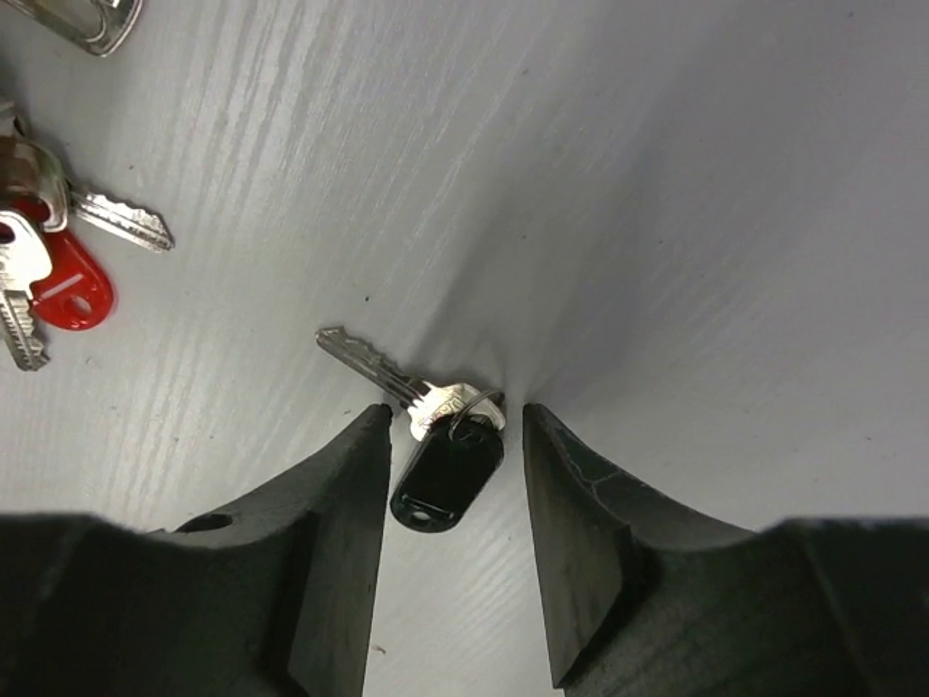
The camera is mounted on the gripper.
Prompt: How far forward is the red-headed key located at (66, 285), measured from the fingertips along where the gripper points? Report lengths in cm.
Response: 1.6 centimeters.

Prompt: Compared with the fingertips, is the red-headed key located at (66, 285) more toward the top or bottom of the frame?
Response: Top.

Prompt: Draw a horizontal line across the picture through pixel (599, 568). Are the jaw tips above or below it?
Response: Above.

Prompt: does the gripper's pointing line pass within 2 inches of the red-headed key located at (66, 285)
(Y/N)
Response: N.

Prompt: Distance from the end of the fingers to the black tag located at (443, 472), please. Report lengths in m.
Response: 0.016 meters.

